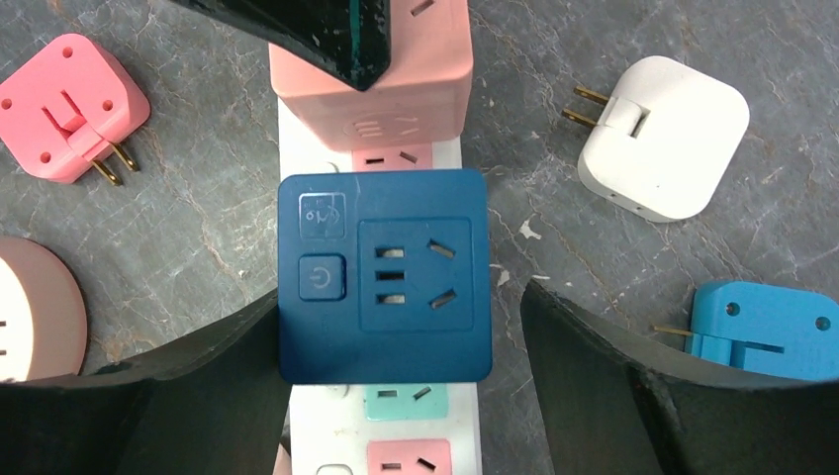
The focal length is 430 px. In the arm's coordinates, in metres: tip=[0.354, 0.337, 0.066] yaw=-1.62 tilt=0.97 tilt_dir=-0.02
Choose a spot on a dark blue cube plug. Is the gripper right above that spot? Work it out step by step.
Dark blue cube plug: pixel (384, 272)
Where the gripper would land: (412, 287)
Offset right in the picture ≈ -0.005 m
Offset up in the picture ≈ 0.005 m
Picture right, in the arm's axes = (cos(yaw), sin(yaw)) = (cos(-1.62), sin(-1.62)) = (-0.049, -0.999)
Picture up, in the arm's axes = (-sin(yaw), cos(yaw)) = (0.999, -0.049)
Move = offset right * picture right + offset up * picture up = -0.005 * (-0.049, -0.999) + 0.005 * (0.999, -0.049) = (0.005, 0.005) m
Goal = tip + move = (0.354, 0.337) + (0.005, 0.005) = (0.359, 0.342) m
Distance to move = sqrt(0.005^2 + 0.005^2) = 0.007 m
Lined up (within 0.02 m)? 0.007 < 0.02, so yes
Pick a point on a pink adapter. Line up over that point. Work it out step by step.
Pink adapter: pixel (71, 108)
Where the gripper would land: (412, 287)
Offset right in the picture ≈ -0.169 m
Offset up in the picture ≈ 0.086 m
Picture right, in the arm's axes = (cos(yaw), sin(yaw)) = (cos(-1.62), sin(-1.62)) = (-0.049, -0.999)
Picture up, in the arm's axes = (-sin(yaw), cos(yaw)) = (0.999, -0.049)
Move = offset right * picture right + offset up * picture up = -0.169 * (-0.049, -0.999) + 0.086 * (0.999, -0.049) = (0.094, 0.165) m
Goal = tip + move = (0.354, 0.337) + (0.094, 0.165) = (0.448, 0.502) m
Distance to move = sqrt(0.094^2 + 0.165^2) = 0.190 m
Lined up to begin with (within 0.02 m)? 0.190 >= 0.02, so no
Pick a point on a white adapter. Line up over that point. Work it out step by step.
White adapter: pixel (662, 139)
Where the gripper would land: (412, 287)
Offset right in the picture ≈ 0.107 m
Offset up in the picture ≈ 0.063 m
Picture right, in the arm's axes = (cos(yaw), sin(yaw)) = (cos(-1.62), sin(-1.62)) = (-0.049, -0.999)
Picture up, in the arm's axes = (-sin(yaw), cos(yaw)) = (0.999, -0.049)
Move = offset right * picture right + offset up * picture up = 0.107 * (-0.049, -0.999) + 0.063 * (0.999, -0.049) = (0.058, -0.110) m
Goal = tip + move = (0.354, 0.337) + (0.058, -0.110) = (0.412, 0.227) m
Distance to move = sqrt(0.058^2 + (-0.110)^2) = 0.124 m
Lined up to begin with (within 0.02 m)? 0.124 >= 0.02, so no
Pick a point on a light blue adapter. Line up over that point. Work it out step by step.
Light blue adapter: pixel (762, 332)
Where the gripper would land: (412, 287)
Offset right in the picture ≈ 0.145 m
Offset up in the picture ≈ -0.020 m
Picture right, in the arm's axes = (cos(yaw), sin(yaw)) = (cos(-1.62), sin(-1.62)) = (-0.049, -0.999)
Picture up, in the arm's axes = (-sin(yaw), cos(yaw)) = (0.999, -0.049)
Move = offset right * picture right + offset up * picture up = 0.145 * (-0.049, -0.999) + (-0.020) * (0.999, -0.049) = (-0.027, -0.144) m
Goal = tip + move = (0.354, 0.337) + (-0.027, -0.144) = (0.327, 0.193) m
Distance to move = sqrt((-0.027)^2 + (-0.144)^2) = 0.147 m
Lined up to begin with (within 0.02 m)? 0.147 >= 0.02, so no
